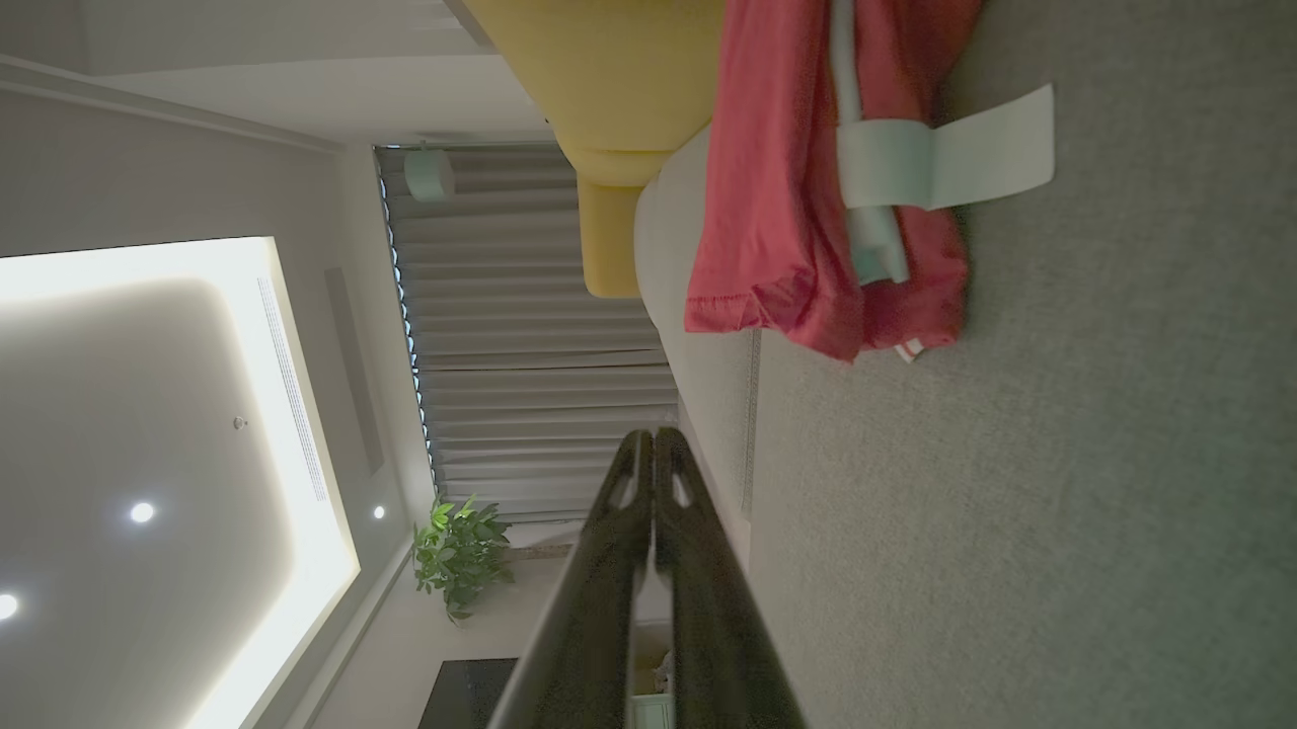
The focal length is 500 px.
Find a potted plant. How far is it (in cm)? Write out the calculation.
Pixel: (461, 543)
Endpoints: (460, 507), (466, 616)
Apparent span = √((466 - 460)² + (616 - 507)²) = 109 px
Real span ≈ 73.6 cm
Distance from the camera = focal length × real span / apparent span = 500 × 73.6 / 109 = 337.6 cm
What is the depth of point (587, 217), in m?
2.69
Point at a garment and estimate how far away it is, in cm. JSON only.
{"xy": [772, 281], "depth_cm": 17.3}
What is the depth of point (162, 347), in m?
2.11
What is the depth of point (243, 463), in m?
2.55
